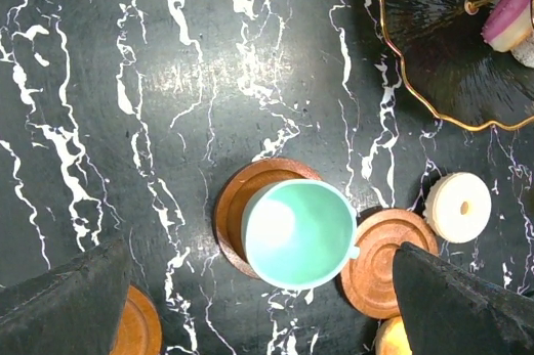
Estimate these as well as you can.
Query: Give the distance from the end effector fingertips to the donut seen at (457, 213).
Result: I estimate 33.5 centimetres.
